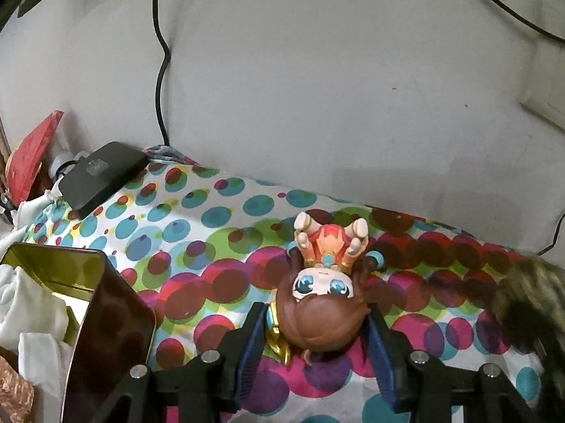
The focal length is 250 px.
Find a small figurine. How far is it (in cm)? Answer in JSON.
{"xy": [317, 312], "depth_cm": 9.8}
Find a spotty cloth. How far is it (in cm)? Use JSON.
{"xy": [199, 240], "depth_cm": 16.9}
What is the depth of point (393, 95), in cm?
13.6
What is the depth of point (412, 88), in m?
0.128
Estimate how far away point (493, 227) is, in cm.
17.3
